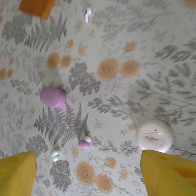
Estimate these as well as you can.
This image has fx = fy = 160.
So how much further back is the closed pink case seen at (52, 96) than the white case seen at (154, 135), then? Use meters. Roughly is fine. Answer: 0.09 metres
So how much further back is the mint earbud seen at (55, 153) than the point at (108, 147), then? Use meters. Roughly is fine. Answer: 0.05 metres
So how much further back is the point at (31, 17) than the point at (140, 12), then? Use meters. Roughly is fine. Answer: 0.15 metres
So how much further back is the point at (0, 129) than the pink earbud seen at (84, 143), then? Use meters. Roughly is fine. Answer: 0.15 metres
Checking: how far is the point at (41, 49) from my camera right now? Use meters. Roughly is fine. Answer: 0.39 metres
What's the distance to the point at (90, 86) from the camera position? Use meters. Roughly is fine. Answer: 0.31 metres
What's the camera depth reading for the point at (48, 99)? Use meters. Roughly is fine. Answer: 0.32 metres
